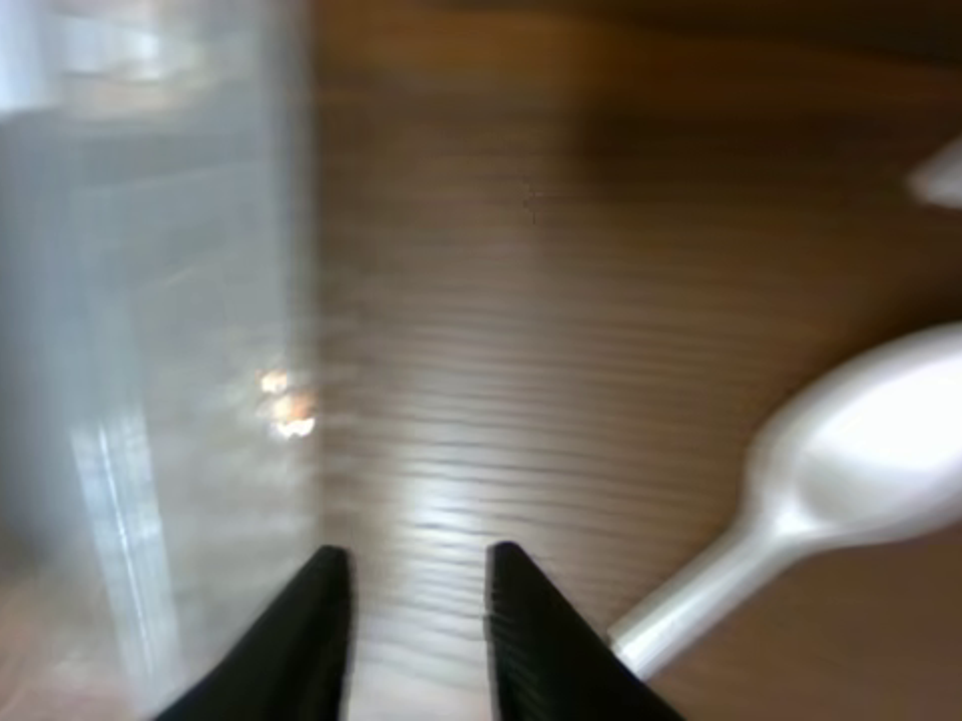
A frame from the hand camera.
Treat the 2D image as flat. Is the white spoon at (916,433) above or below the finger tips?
In the 2D image, the white spoon at (916,433) is above the finger tips.
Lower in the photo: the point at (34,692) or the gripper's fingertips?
The point at (34,692) is lower in the photo.
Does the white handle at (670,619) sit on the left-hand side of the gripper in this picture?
No.
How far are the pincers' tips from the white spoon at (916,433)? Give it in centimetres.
Distance is 13.7 cm.
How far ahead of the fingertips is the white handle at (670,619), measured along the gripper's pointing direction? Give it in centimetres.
Still 6.4 cm.
